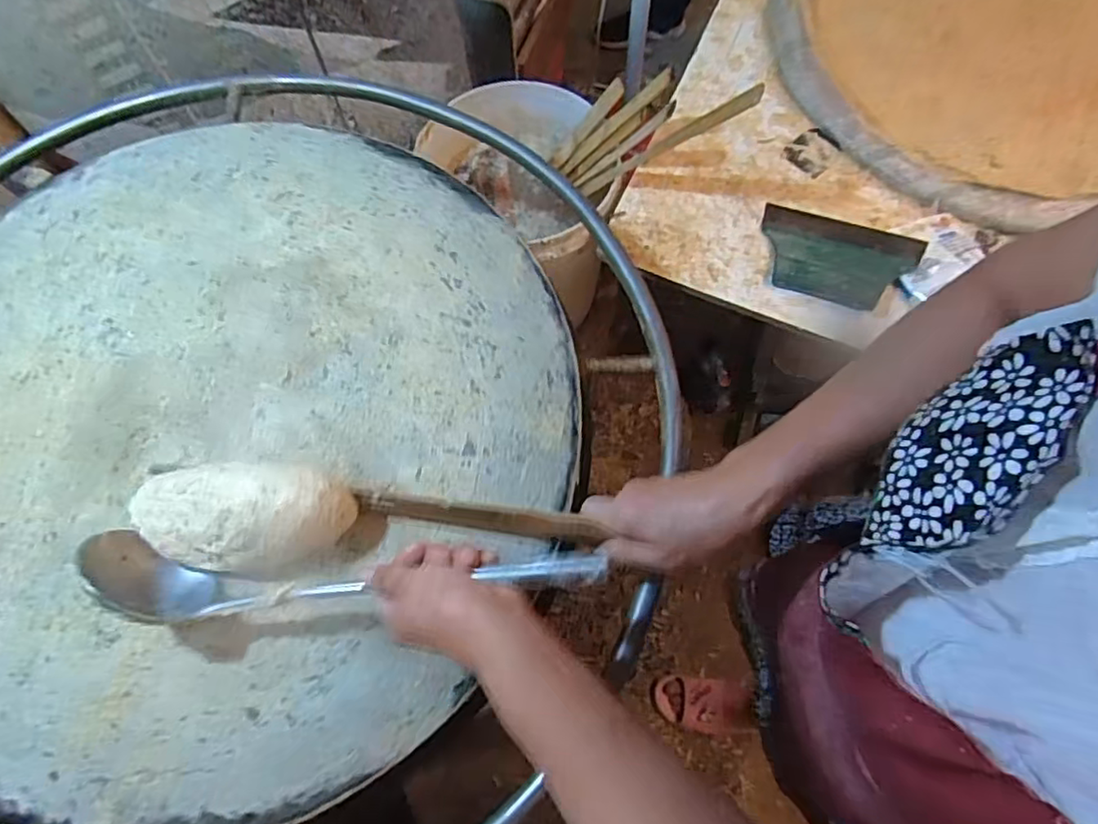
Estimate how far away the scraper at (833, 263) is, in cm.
78.0
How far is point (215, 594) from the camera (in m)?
0.408
